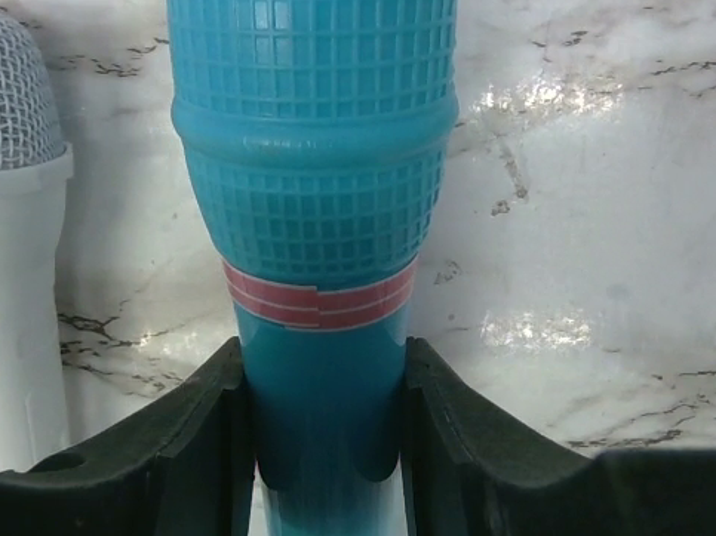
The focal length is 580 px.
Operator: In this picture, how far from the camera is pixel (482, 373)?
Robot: 161 mm
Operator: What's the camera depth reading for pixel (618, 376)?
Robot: 158 mm
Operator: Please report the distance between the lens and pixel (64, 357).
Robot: 171 mm
